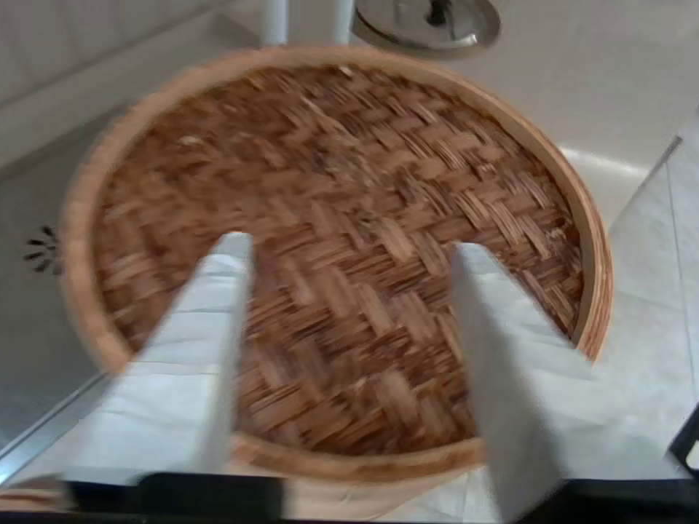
### Compute the depth of the spot at pixel 295,120 in camera coordinates.
A) 24.7 cm B) 13.2 cm
A

### Please tell me the depth of the spot at pixel 89,220 as seen from the camera.
A) 8.6 cm B) 18.1 cm C) 26.2 cm D) 12.5 cm
B

### The spot at pixel 538,63 is how far from the camera?
A) 172.2 cm B) 40.0 cm C) 83.0 cm D) 19.3 cm
C

### From the viewpoint of this shot, is the spot at pixel 11,450 under 60 cm away?
A) Yes B) No
A

### Which is the more faraway one, the spot at pixel 13,223 or the spot at pixel 45,399?
A) the spot at pixel 45,399 B) the spot at pixel 13,223
B

### Find the distance between the spot at pixel 279,90 and the camera.
A) 44.4 cm B) 25.8 cm
B

